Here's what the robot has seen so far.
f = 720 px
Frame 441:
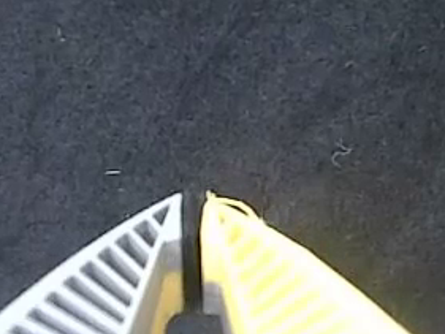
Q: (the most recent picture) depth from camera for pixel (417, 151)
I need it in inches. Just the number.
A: 6.3
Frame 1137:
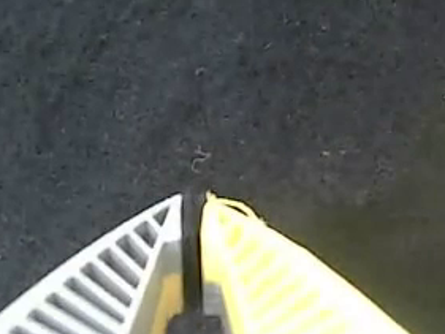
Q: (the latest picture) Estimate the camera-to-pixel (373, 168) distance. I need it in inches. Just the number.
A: 6.3
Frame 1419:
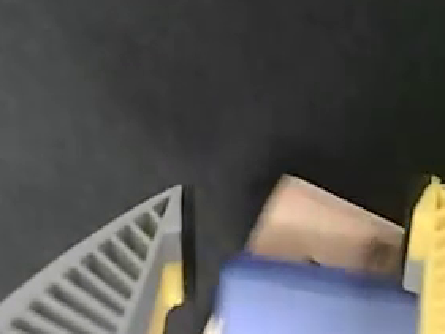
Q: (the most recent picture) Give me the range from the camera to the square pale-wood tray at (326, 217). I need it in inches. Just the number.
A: 4.6
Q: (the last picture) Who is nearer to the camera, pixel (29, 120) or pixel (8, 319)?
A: pixel (8, 319)
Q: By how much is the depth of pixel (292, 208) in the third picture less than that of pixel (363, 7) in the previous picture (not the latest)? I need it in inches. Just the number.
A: 2.1
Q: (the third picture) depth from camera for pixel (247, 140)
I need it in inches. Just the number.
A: 4.6
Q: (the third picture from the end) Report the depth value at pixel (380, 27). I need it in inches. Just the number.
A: 6.6
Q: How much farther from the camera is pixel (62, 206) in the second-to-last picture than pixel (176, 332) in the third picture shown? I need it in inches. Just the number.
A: 1.2
